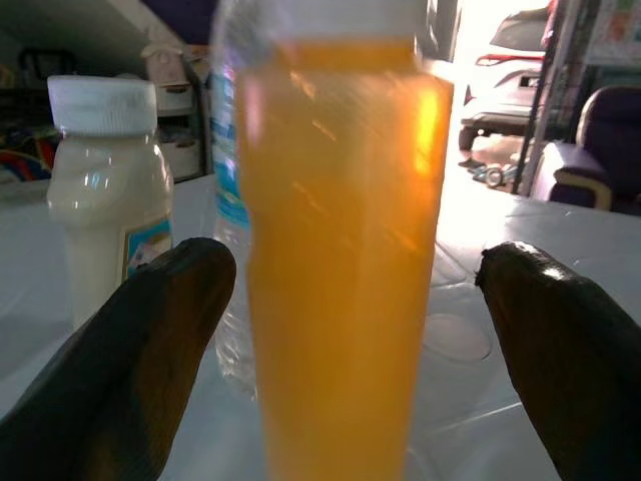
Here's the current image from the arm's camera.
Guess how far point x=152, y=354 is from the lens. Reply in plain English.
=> The distance between the lens and point x=152, y=354 is 0.061 metres.
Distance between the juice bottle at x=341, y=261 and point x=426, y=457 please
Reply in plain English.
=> Going straight from the juice bottle at x=341, y=261 to point x=426, y=457 covers 0.142 metres.
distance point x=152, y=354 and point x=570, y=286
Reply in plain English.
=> As the crow flies, point x=152, y=354 to point x=570, y=286 is 0.072 metres.
